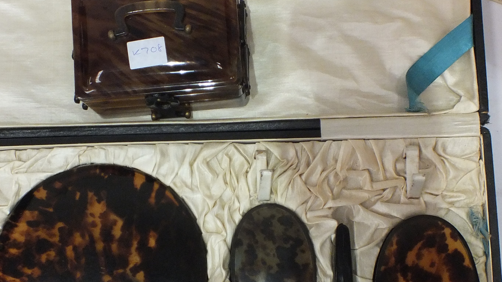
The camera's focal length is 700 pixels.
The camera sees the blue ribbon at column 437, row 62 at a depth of 0.53 m.
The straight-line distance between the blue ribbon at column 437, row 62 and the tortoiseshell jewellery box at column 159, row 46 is 0.21 m.
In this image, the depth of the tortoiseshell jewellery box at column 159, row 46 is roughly 0.50 m.
